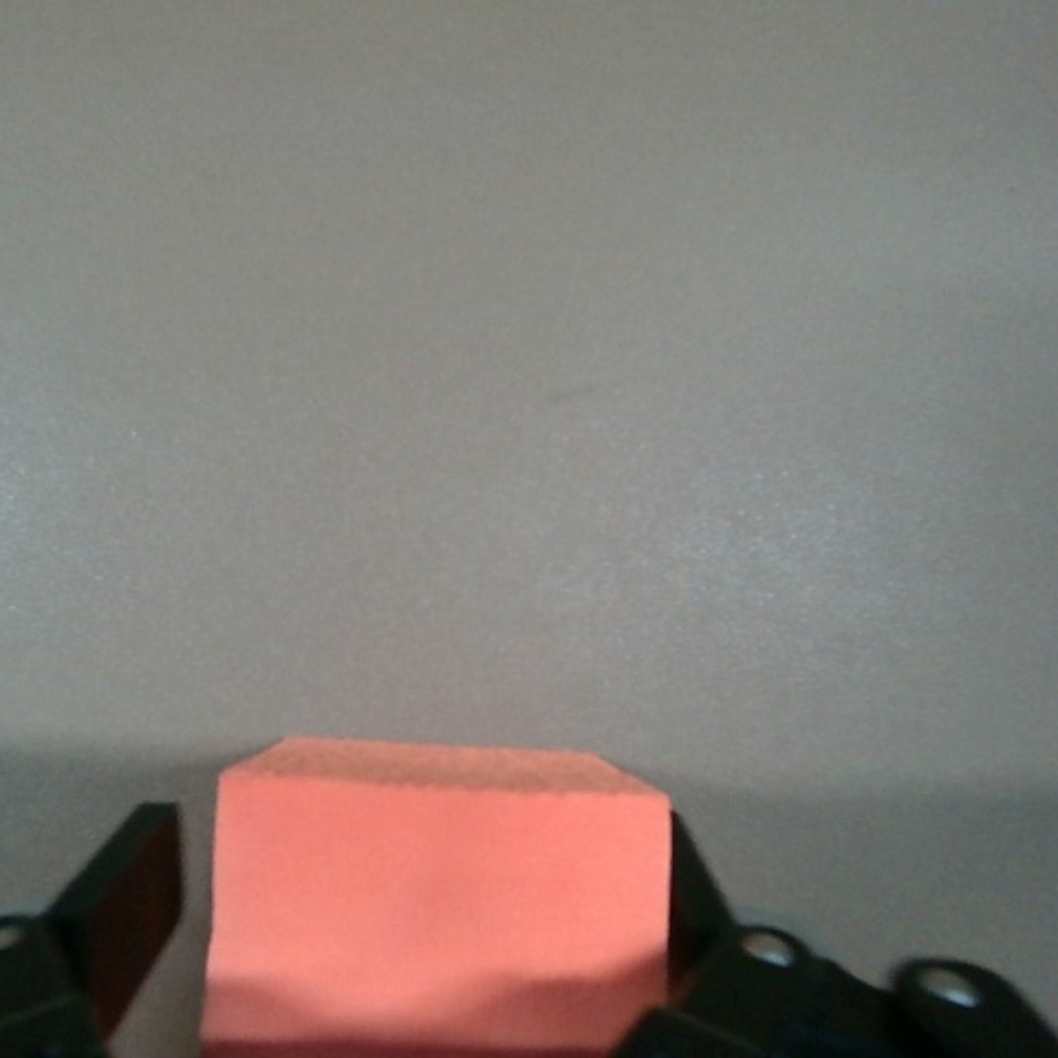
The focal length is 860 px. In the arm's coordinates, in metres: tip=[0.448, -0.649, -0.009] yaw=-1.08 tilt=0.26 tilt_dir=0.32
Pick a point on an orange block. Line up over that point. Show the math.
Orange block: pixel (428, 902)
Spot straight below the gripper: (409, 861)
Offset right in the image ≈ 0.004 m
Offset up in the image ≈ 0.005 m (measured parallel to the ground, though from here the point appears below the landing spot)
Image right, in the arm's axes = (cos(yaw), sin(yaw)) = (cos(-1.08), sin(-1.08)) = (0.471, -0.882)
Image up, in the arm's axes = (-sin(yaw), cos(yaw)) = (0.882, 0.471)
Move = offset right * image right + offset up * image up = 0.004 * (0.471, -0.882) + 0.005 * (0.882, 0.471) = (0.006, -0.001) m
New position = tip + move = (0.448, -0.649) + (0.006, -0.001) = (0.454, -0.650) m
Distance to move = sqrt(0.006^2 + (-0.001)^2) = 0.006 m
Lined up already (within 0.02 m)? 0.006 < 0.02, so yes
